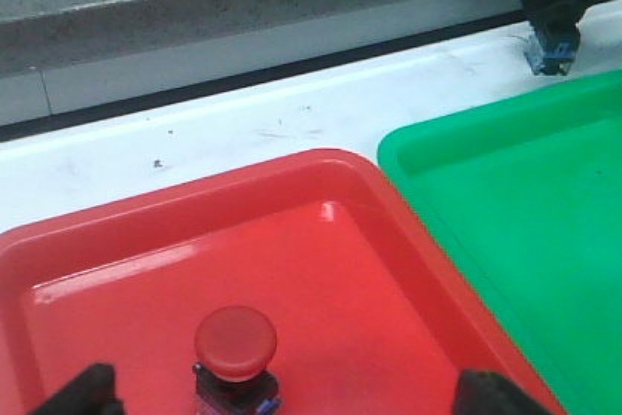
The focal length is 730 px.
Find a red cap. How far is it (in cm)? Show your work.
Pixel: (235, 339)
Opposite edges: (199, 325), (270, 360)
Size in pixels = √((270 - 199)² + (360 - 325)²) = 79 px
True size ≈ 3.7 cm
Distance from the camera = focal length × true size / size in pixels = 730 × 3.7 / 79 = 34.2 cm
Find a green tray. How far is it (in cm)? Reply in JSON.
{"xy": [603, 213], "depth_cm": 51.3}
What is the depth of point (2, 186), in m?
0.50
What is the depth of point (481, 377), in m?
0.10
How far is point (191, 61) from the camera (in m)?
0.55
